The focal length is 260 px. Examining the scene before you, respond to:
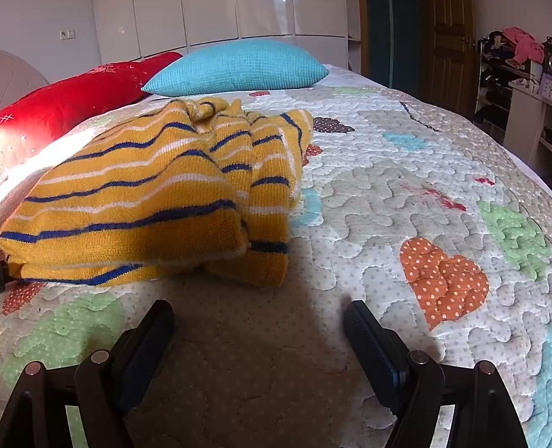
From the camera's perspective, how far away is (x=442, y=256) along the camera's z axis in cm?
13.3

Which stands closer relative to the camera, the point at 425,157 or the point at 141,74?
the point at 425,157

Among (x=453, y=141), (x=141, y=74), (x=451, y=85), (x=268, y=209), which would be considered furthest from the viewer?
(x=451, y=85)

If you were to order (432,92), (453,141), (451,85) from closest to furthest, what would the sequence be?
(453,141) → (451,85) → (432,92)

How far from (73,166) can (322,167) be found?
20.8 cm

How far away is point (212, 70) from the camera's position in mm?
510

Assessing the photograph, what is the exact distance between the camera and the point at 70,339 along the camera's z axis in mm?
94

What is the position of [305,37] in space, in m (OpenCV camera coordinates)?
(0.257, -1.484, 1.667)

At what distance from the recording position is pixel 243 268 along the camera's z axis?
0.116 metres

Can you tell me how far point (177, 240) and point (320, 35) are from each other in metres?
2.211

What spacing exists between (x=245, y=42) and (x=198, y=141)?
556 mm

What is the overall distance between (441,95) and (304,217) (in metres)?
2.957

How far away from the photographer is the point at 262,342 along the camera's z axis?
103mm

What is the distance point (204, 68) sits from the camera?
508mm

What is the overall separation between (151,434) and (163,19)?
240.8 centimetres

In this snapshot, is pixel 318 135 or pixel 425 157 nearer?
pixel 425 157

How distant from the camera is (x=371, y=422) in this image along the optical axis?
72mm

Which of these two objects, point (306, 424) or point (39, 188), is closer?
point (306, 424)

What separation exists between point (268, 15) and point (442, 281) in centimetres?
217.5

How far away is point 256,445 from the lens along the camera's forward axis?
0.222 feet

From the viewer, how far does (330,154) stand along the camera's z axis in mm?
245

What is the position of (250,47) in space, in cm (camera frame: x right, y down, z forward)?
(-5.3, -41.4, 50.5)

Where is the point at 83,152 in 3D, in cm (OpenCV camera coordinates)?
(-15.4, -6.1, 16.3)
